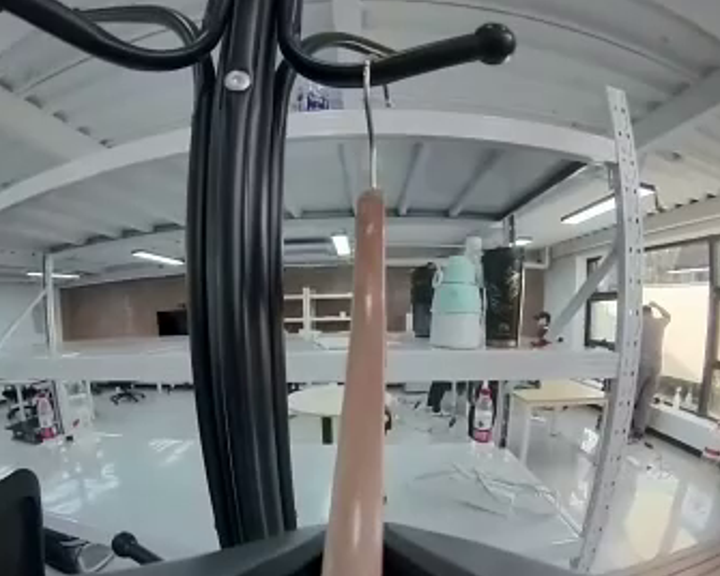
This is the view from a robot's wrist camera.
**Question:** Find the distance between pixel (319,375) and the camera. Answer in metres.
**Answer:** Roughly 0.502 m.

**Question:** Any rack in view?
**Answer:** Yes.

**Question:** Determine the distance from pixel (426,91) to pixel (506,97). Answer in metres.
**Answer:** Roughly 0.494 m.

